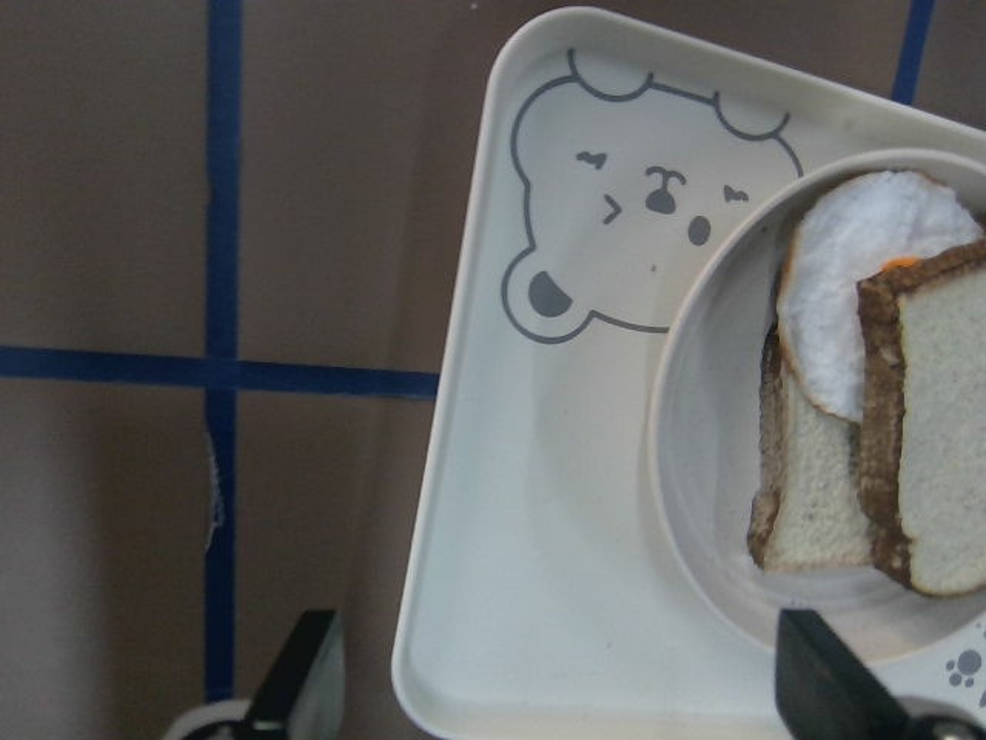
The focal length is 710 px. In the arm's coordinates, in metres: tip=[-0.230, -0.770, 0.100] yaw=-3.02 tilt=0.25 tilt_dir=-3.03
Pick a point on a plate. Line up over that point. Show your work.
Plate: at (703, 424)
Where the gripper would land: (462, 499)
Error right in the picture: about 0.096 m
Error up in the picture: about 0.021 m
Picture right, in the arm's axes = (cos(yaw), sin(yaw)) = (cos(-3.02), sin(-3.02)) = (-0.993, -0.121)
Picture up, in the arm's axes = (-sin(yaw), cos(yaw)) = (0.121, -0.993)
Move = error right * picture right + error up * picture up = 0.096 * (-0.993, -0.121) + 0.021 * (0.121, -0.993) = (-0.093, -0.032) m
Goal = tip + move = (-0.230, -0.770) + (-0.093, -0.032) = (-0.323, -0.802) m
Distance to move = sqrt((-0.093)^2 + (-0.032)^2) = 0.098 m
Lined up already (within 0.02 m)? 0.098 >= 0.02, so no
